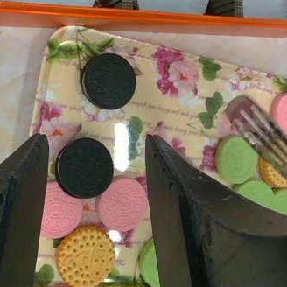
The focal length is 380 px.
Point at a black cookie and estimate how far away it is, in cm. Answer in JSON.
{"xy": [85, 168], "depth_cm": 29.4}
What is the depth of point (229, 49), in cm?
36.9
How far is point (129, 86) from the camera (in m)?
0.314
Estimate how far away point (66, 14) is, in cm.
26.2
